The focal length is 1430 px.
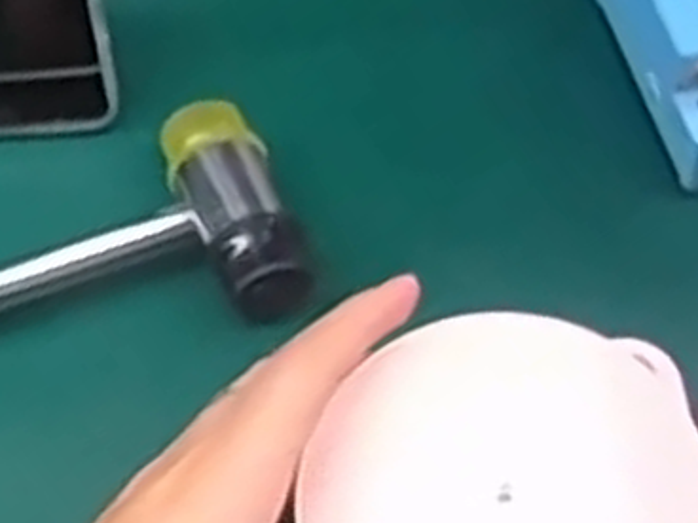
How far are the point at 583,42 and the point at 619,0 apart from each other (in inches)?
0.98

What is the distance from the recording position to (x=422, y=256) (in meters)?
0.506

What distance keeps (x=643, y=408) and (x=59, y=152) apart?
0.219 meters

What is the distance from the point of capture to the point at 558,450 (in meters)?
0.358

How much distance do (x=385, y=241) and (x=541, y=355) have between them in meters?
0.148

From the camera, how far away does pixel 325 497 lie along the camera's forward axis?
35.0 cm

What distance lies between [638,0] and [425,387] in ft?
0.534

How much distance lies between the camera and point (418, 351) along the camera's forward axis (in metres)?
0.374

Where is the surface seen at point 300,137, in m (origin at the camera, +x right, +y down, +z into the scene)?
(-0.017, -0.044, 0.515)

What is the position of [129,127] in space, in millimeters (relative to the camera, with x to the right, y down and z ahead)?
(-72, -44, 482)

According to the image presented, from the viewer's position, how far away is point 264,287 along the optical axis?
422mm

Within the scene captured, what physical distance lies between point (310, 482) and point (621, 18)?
209 mm

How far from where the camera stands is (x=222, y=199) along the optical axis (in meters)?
0.435

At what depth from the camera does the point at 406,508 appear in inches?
13.82

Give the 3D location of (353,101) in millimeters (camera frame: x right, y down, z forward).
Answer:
(2, -58, 517)

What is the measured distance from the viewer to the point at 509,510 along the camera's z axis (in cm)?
35.1

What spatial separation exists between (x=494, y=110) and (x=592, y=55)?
0.039 metres

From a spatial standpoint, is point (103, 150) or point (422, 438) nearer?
point (422, 438)

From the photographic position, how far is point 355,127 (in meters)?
0.517
